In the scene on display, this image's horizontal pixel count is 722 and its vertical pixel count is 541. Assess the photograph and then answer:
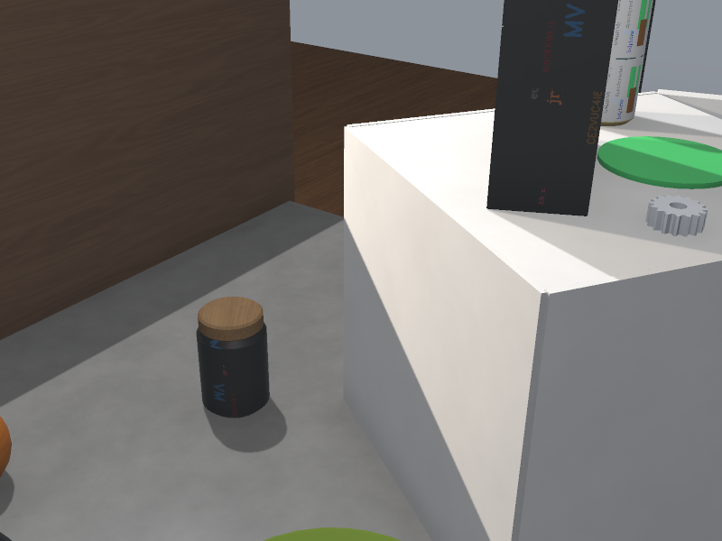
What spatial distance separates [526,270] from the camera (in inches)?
18.68

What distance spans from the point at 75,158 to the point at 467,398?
21.89 inches

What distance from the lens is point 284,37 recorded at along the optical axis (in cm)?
114.1

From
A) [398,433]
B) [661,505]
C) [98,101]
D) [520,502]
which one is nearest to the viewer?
[520,502]

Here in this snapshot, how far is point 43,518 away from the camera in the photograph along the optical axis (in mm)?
675

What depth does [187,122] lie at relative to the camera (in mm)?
1039

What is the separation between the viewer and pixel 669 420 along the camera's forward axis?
0.533 metres

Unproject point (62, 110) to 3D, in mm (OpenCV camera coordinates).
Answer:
(-307, -165, 890)

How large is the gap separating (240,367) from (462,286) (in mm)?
289

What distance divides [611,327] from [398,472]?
0.285 metres

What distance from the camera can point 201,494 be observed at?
701 mm

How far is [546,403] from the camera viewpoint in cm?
48.6

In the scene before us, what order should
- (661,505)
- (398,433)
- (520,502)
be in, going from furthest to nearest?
(398,433) > (661,505) > (520,502)

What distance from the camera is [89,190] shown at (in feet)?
3.107

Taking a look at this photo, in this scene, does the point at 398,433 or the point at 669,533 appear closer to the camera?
the point at 669,533

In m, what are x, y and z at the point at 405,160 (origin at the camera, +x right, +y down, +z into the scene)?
(0.032, -0.080, 0.629)

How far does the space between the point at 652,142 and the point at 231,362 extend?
1.286 ft

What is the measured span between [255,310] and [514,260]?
0.338 metres

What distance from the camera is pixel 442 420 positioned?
0.602m

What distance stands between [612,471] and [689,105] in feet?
1.327

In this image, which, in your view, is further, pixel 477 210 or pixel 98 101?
pixel 98 101

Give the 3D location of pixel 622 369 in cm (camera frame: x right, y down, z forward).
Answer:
(15.0, 5.7, 49.6)
